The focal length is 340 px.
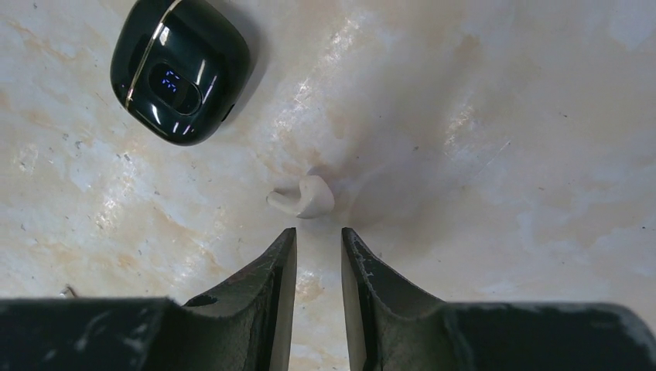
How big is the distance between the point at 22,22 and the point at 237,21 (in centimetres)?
10.2

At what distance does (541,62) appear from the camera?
0.357ft

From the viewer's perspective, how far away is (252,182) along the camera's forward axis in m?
0.154

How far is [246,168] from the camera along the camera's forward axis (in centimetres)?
15.2

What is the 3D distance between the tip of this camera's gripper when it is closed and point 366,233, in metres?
0.022

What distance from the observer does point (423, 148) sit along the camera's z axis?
0.130 meters

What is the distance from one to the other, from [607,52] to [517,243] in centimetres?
7.5

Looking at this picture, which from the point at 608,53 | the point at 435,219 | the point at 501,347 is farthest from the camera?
the point at 435,219

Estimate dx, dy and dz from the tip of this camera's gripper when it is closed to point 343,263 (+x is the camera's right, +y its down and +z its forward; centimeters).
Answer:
(1.1, 1.3, 0.0)

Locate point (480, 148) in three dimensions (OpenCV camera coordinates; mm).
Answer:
(57, -15, 125)

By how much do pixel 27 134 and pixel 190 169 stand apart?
0.310 ft

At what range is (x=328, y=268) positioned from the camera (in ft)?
0.548

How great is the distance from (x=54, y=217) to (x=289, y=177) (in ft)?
0.509

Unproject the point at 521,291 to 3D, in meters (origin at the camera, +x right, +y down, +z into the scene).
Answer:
(0.086, 0.046, 0.148)

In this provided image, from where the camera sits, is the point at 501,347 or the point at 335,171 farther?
the point at 335,171

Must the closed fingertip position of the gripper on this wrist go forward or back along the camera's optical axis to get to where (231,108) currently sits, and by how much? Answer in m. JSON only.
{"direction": "back", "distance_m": 0.020}

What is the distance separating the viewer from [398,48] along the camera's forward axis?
0.381ft

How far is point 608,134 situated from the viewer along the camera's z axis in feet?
0.372

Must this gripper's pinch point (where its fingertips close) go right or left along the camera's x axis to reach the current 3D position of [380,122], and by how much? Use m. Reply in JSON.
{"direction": "right", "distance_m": 0.024}

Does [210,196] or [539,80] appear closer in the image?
[539,80]

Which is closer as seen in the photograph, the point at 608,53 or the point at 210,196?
the point at 608,53

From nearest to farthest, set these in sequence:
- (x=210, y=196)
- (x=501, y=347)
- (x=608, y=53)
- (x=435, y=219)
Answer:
(x=501, y=347) → (x=608, y=53) → (x=435, y=219) → (x=210, y=196)

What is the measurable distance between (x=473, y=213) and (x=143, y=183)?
0.158m

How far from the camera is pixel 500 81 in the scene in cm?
11.4

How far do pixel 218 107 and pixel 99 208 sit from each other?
115 mm

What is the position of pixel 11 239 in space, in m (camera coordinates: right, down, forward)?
(-0.206, 0.034, 0.216)

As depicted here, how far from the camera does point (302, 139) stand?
140 millimetres
